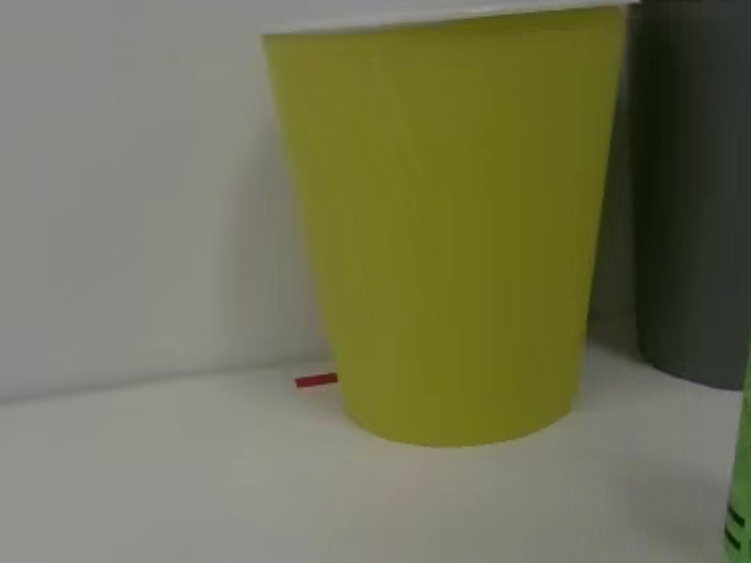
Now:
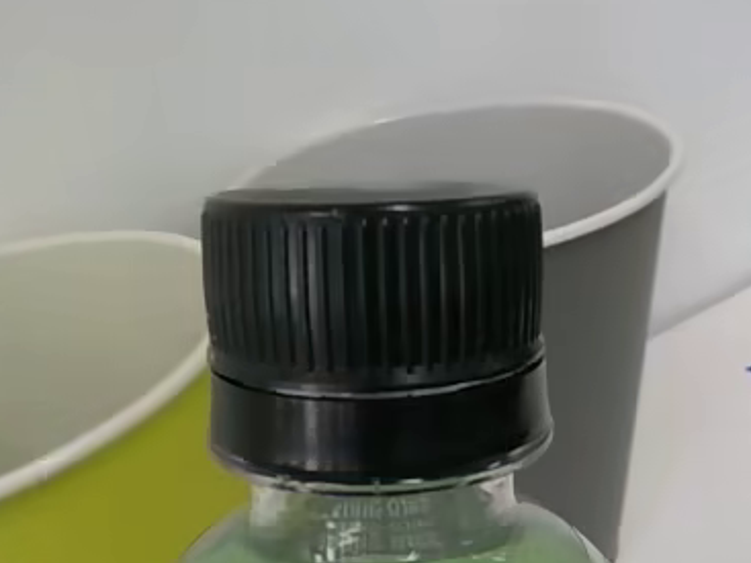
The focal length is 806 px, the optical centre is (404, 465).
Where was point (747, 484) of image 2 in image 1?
out of view
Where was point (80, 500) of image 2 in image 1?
[526, 46]
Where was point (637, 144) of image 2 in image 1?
out of view
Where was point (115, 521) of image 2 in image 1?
[536, 78]
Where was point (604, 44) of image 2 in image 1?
out of view
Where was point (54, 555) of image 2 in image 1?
[497, 83]
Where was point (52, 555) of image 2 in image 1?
[496, 83]
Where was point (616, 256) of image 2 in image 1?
out of view
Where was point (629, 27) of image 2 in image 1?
out of view
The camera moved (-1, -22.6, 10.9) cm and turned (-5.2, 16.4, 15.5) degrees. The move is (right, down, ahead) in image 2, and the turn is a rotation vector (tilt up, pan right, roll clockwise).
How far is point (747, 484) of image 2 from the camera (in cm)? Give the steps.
Same point in image 1: out of view, so can't triangulate
Depth ≈ 50.7 cm
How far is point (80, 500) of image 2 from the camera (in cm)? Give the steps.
Same point in image 1: (526, 46)
Lens distortion: small
Without the rotation = (526, 46) rotated by (5.2, -16.4, -15.5) degrees = (160, -47)
Disparity in y = -47 − 500 = -547 px
Pixels from centre = -47 − 465 = -512 px
Depth = (focal length × move down − pixels from centre × move ahead) ÷ disparity = (806 × (-22.6) − (-512) × 10.9) ÷ (-547) = (-18215.6 − (-5580.8)) ÷ (-547) = -12634.8 ÷ (-547) = 23.1 cm
